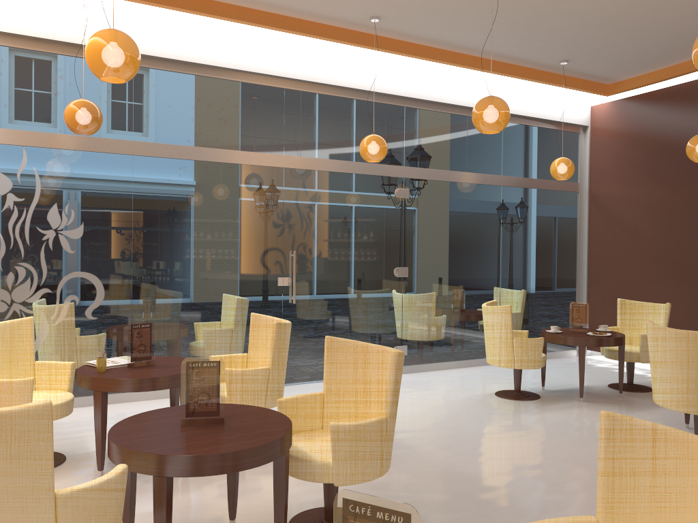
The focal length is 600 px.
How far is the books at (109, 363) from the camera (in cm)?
455.0
